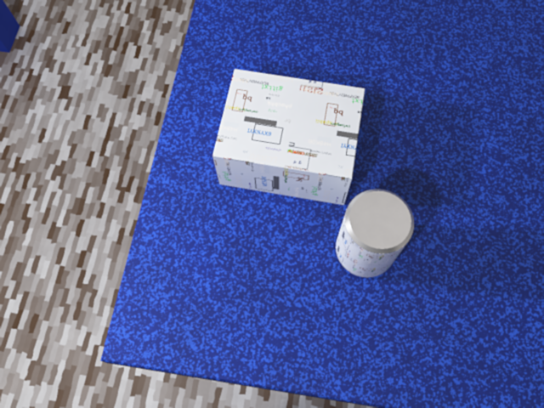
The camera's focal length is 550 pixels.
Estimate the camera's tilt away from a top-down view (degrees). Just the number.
22

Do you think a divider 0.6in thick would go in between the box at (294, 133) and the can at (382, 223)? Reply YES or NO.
YES

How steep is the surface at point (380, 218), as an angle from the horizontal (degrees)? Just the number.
0

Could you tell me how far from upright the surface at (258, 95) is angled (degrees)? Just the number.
90

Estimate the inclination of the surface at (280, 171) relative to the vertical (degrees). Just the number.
1

